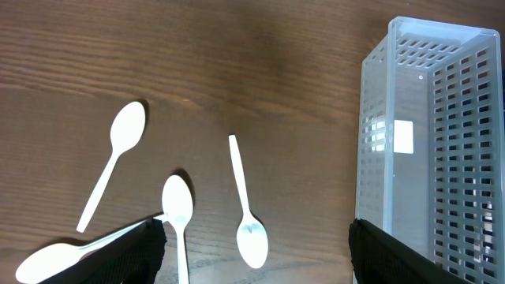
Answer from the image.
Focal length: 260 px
Q1. Which sideways direction, as seen in the image, moves the gripper toward the white plastic spoon at (176,196)?
A1. left

Q2. When the white plastic spoon at (176,196) is moved to the container at (430,181), does it go right or left in the photo?
A2. right

Q3. Would advancing the gripper 49 centimeters along its pointing direction leave the fingertips short of the point level with the container at (430,181)? (yes/no)
A3. No

